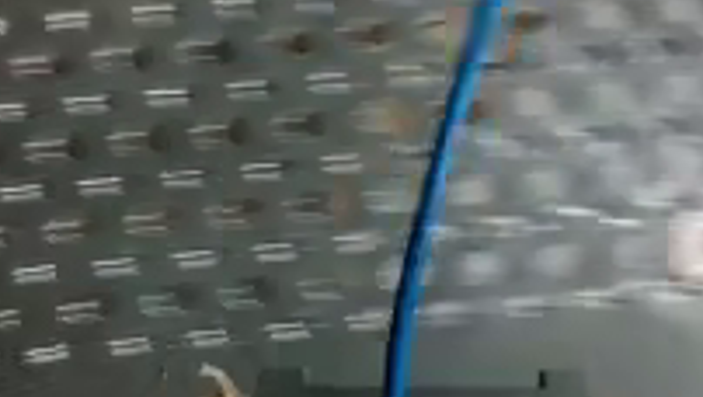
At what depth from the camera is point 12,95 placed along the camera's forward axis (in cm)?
26.4

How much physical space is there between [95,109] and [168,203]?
0.094ft

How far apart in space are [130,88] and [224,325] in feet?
0.20

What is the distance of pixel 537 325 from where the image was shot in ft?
0.86

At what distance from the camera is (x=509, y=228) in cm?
26.3

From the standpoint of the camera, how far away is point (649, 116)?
0.26 meters

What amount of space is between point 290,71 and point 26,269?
81 millimetres

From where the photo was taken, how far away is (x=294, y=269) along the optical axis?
0.861ft

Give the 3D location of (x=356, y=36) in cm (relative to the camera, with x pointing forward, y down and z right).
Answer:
(26.5, -4.0, 0.1)

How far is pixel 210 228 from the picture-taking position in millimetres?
263

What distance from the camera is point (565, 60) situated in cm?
26.4

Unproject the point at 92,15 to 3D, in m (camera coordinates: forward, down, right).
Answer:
(0.264, -0.044, -0.063)

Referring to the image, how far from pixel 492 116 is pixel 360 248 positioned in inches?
1.85

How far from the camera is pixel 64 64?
0.26 meters

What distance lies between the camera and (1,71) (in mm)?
264

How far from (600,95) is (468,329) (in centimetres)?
6.7

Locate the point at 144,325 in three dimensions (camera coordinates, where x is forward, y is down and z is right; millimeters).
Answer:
(262, 32, -52)

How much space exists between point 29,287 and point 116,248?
0.92 inches
